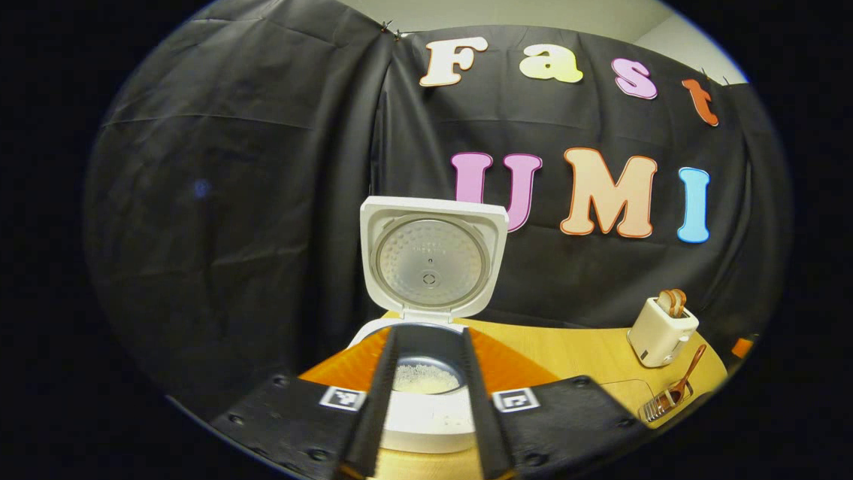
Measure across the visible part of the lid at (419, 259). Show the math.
Physical span ≈ 23.1 cm
Edges: (362, 255), (500, 265)
Span in pixels = √((500 − 362)² + (265 − 255)²) = 138 px
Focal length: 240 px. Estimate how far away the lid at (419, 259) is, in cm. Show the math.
Distance from the camera = focal length × physical span ÷ span in pixels = 240 × 23.1 ÷ 138 = 40.2 cm
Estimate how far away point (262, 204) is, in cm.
47.8
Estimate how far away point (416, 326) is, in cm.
38.6
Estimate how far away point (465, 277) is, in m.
0.393
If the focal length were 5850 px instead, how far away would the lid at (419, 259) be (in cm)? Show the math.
Distance from the camera = focal length × physical span ÷ span in pixels = 5850 × 23.1 ÷ 138 = 979.2 cm
